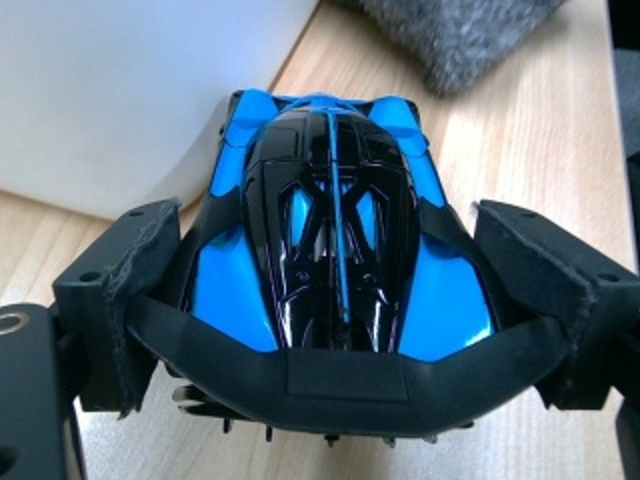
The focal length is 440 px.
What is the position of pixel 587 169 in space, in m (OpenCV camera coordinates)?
(0.124, -0.033, 0.208)

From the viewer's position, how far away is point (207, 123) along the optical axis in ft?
0.54

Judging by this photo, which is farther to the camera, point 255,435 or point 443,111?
point 443,111

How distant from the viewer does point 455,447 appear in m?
0.14

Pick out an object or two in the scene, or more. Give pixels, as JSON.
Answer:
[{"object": "car", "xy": [335, 229]}]

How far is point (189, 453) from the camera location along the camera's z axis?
133 millimetres

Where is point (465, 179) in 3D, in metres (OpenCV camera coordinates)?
(0.066, -0.028, 0.201)

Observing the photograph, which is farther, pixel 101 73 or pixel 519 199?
pixel 519 199

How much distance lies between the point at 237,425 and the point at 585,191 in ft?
0.58

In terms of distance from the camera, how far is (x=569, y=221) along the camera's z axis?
0.625 ft

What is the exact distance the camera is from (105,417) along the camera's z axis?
137 mm

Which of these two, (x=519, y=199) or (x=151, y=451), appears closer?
(x=151, y=451)

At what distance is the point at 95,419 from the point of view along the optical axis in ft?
0.45

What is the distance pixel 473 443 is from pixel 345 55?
0.21 metres

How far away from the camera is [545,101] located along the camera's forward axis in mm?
235

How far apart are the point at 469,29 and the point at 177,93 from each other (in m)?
0.16

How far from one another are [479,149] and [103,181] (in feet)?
0.55

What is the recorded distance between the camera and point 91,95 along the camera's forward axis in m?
0.12
